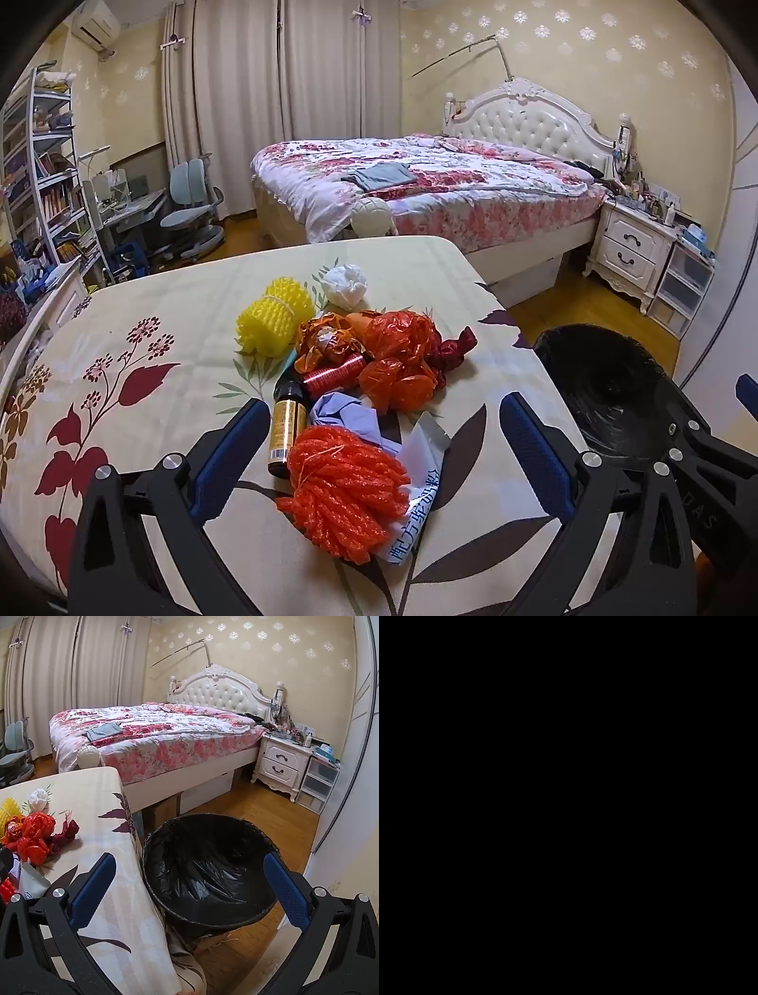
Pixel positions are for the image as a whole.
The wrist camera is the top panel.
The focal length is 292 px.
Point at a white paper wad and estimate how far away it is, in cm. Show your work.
Pixel: (347, 285)
Opposite edges: (320, 278), (365, 292)
Apparent size = √((365 - 320)² + (292 - 278)²) = 47 px
Real size ≈ 5.0 cm
Distance = focal length × real size / apparent size = 292 × 5.0 / 47 = 31.1 cm
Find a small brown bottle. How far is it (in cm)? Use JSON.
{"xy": [285, 427], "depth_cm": 17.3}
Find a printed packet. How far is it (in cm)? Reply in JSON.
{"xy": [417, 512], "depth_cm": 12.9}
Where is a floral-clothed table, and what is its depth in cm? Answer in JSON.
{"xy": [142, 332], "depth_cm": 28.3}
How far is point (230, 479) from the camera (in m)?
0.073
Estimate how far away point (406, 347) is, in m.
0.201
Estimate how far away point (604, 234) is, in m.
1.360
